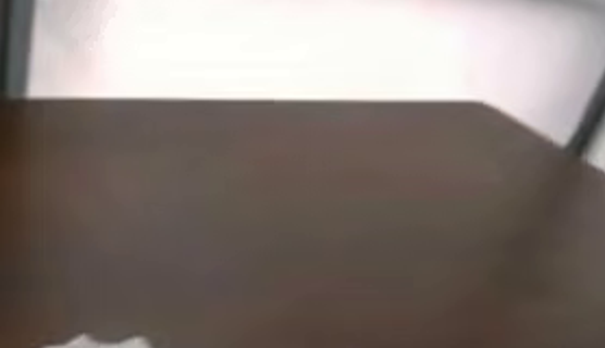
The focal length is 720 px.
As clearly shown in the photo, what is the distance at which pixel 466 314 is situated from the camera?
1.752 ft

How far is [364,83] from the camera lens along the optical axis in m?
1.122

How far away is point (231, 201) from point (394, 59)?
2.033 feet

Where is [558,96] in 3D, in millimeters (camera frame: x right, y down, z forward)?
(448, -133, 1361)

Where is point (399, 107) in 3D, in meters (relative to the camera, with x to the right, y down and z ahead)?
(0.111, -0.076, 0.885)

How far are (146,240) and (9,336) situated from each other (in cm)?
13.7

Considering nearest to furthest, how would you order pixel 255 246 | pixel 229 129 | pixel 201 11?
pixel 255 246, pixel 229 129, pixel 201 11

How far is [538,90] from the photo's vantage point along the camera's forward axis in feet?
4.341

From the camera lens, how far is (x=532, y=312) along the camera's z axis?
0.566 m

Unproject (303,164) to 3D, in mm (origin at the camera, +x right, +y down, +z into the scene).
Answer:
(-1, -8, 672)

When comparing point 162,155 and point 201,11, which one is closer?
point 162,155

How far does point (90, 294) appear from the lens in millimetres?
424

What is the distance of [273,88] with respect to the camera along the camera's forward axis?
1040 millimetres

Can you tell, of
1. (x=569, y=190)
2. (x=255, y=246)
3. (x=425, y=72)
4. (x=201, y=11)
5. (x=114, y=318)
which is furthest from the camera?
(x=425, y=72)

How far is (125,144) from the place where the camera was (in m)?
0.603

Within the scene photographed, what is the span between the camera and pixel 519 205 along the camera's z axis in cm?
73.8

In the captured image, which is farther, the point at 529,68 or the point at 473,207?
the point at 529,68

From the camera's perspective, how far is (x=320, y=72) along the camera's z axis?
3.513 feet

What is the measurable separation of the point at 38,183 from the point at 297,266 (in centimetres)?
20.0

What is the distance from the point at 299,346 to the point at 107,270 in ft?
0.435

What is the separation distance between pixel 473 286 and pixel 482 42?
710mm

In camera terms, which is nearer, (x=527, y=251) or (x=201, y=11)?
(x=527, y=251)

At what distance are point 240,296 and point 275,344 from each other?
0.151 feet
